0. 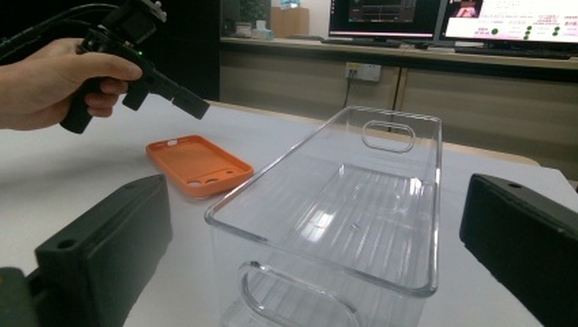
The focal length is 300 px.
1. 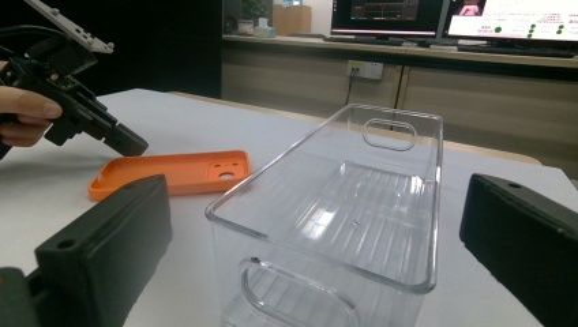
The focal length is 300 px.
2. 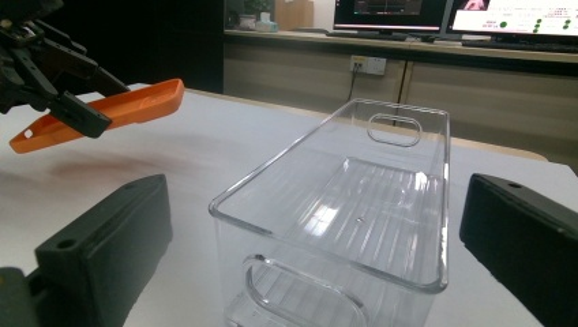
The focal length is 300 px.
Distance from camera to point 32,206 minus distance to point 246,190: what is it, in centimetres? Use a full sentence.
The difference in camera distance, point 32,206 minus point 246,190, is 10 cm.
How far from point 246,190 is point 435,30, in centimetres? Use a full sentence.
The actual distance between point 435,30 and point 246,190 is close to 181 cm.
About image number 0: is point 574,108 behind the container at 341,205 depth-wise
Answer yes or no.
yes
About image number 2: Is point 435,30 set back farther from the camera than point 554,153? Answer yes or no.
yes
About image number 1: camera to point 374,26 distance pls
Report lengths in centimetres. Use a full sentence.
The z-distance from the camera to point 374,26 is 174 cm.
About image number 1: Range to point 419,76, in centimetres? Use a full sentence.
The distance between the lens and point 419,76 is 141 cm.
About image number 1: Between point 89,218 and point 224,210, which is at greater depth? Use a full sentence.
Ranking point 89,218 and point 224,210 by depth, the farther comes out as point 224,210.
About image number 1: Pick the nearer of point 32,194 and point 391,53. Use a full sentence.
The nearer to the camera, of point 32,194 and point 391,53, is point 32,194.
